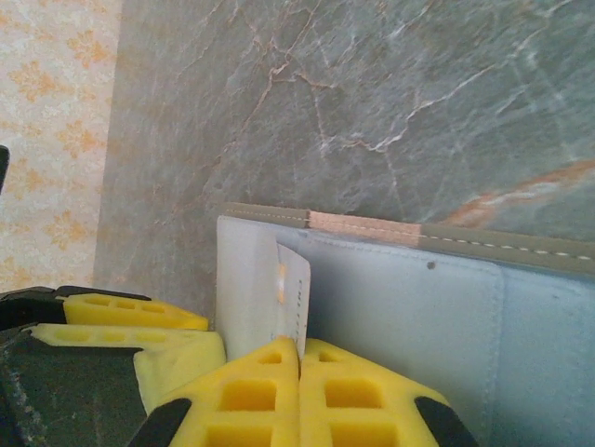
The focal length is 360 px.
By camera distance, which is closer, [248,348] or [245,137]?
[248,348]

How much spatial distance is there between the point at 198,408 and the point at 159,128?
0.274 m

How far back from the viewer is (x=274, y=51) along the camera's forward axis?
15.5 centimetres

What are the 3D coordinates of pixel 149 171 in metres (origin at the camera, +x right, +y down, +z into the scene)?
(-0.129, -0.041, 0.306)

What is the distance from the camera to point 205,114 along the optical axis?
214mm

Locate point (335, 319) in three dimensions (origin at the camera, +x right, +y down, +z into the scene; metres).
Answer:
(0.010, 0.029, 0.106)

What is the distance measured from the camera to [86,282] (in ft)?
1.867

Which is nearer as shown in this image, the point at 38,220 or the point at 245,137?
the point at 245,137

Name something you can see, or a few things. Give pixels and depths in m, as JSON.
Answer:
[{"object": "card holder", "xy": [372, 226], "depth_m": 0.102}]

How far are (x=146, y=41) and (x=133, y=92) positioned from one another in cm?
5.7

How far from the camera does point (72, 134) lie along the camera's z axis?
0.554 meters

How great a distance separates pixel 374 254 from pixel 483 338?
0.033m

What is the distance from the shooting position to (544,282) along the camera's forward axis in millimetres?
65

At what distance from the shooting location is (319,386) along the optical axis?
6.8 centimetres

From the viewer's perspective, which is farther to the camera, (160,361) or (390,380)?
(160,361)

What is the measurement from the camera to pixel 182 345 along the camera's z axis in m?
0.125

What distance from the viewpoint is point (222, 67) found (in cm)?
20.0

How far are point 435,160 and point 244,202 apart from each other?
95mm
